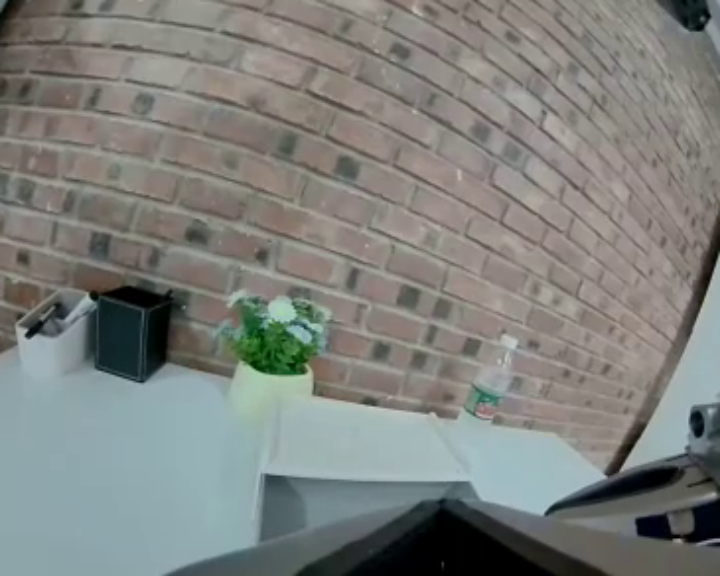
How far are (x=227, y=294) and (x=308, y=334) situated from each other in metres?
0.187

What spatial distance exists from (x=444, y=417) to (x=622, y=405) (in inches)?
30.64

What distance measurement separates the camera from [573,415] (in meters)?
0.707

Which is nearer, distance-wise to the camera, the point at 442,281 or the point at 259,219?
the point at 259,219

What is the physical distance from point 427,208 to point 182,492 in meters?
0.550

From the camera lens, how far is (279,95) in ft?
1.559

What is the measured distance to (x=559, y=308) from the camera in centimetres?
62.9

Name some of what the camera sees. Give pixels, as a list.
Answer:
- black pen holder [137, 334]

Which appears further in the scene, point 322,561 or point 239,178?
point 239,178

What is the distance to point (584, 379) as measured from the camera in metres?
0.690

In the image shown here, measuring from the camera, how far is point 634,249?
64.4cm

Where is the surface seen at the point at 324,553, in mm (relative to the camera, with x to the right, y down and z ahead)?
(-13, 65, 57)

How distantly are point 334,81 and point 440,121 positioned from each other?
197 mm

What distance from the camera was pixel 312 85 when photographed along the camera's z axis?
0.480 m

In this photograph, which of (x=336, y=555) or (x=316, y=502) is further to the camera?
(x=316, y=502)

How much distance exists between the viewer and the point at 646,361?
29.26 inches

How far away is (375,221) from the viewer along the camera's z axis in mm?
533

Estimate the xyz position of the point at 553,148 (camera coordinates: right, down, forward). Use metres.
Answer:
(0.403, -0.330, 0.559)
